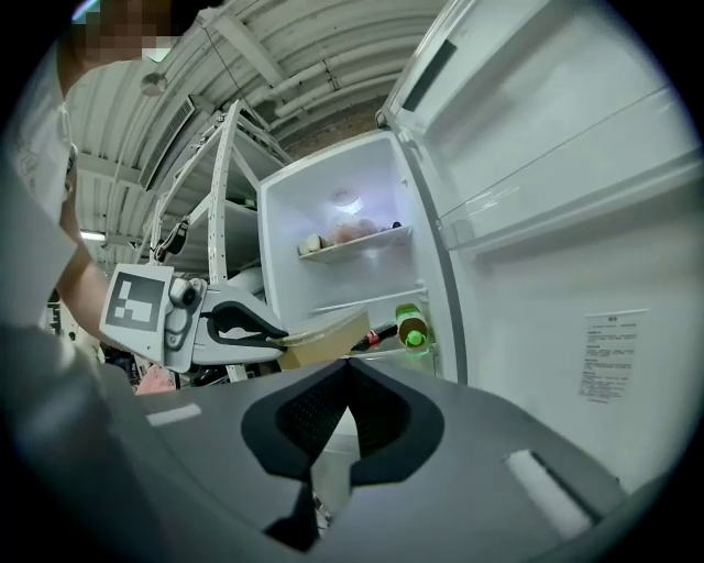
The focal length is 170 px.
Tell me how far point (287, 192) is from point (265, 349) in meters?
0.54

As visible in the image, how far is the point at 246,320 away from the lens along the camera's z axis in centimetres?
18.6

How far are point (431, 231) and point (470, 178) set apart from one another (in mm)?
113

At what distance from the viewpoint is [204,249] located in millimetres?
682

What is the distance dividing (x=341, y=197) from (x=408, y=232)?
29.3cm

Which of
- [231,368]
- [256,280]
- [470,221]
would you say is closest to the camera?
[470,221]

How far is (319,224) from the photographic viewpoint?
2.513ft

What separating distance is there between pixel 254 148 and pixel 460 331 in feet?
3.52

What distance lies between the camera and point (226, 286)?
0.18 meters

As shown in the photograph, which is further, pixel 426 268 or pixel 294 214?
pixel 294 214

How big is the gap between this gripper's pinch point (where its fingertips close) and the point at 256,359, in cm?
11.7

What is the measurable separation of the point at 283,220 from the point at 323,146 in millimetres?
1006

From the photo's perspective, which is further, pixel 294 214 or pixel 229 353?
pixel 294 214

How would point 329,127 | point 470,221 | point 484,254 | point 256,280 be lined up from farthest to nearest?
point 329,127 → point 256,280 → point 484,254 → point 470,221

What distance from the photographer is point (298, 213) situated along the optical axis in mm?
648

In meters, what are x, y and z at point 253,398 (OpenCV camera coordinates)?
(-0.037, 0.045, 0.049)

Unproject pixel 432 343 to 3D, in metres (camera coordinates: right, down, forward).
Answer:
(0.251, 0.200, 0.462)

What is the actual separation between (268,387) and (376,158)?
1.899 feet

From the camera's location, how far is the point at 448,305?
0.27 m

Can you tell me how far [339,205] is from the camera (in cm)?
66.2

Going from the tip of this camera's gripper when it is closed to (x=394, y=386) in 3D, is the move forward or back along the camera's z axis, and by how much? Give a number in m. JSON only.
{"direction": "back", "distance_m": 0.035}

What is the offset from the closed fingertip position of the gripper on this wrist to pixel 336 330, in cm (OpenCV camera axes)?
(-1.4, 1.8, 11.5)

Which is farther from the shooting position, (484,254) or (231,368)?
(231,368)

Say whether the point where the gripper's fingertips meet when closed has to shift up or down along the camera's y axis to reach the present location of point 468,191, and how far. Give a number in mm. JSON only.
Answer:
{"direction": "up", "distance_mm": 181}

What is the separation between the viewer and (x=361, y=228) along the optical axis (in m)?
0.54

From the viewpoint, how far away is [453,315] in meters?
0.27

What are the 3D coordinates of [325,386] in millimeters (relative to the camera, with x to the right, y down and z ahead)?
(-15, 61, 83)
